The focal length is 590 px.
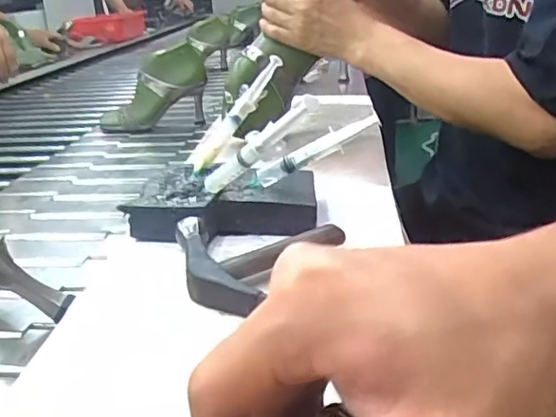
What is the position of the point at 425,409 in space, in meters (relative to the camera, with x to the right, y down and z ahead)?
(0.041, 0.055, 0.165)

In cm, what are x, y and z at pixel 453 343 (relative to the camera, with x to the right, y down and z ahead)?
(5.0, 3.8, 17.1)

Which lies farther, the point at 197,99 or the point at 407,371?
the point at 197,99

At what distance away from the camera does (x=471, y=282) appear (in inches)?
7.38

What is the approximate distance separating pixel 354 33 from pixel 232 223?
1.067ft

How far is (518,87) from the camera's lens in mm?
633

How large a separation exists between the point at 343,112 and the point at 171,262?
1.823 ft

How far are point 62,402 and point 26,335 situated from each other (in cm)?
14.0

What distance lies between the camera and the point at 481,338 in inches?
6.87

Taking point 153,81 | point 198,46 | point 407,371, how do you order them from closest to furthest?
point 407,371 → point 153,81 → point 198,46

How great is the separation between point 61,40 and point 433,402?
2431 mm

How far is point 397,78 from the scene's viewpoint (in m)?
0.687

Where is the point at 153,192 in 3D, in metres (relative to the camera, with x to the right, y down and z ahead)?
(-0.116, -0.015, 0.546)

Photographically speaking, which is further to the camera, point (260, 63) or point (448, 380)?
point (260, 63)

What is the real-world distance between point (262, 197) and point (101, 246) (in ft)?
0.742

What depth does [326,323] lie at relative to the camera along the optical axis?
0.173 metres

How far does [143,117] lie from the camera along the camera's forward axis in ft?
3.743

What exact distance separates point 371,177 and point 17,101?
1220mm

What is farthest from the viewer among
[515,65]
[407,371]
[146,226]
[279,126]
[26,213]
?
[26,213]

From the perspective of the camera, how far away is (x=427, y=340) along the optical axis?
17.0 cm

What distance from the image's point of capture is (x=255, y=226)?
20.87 inches

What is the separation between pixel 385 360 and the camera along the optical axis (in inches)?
6.59

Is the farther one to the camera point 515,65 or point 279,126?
point 515,65
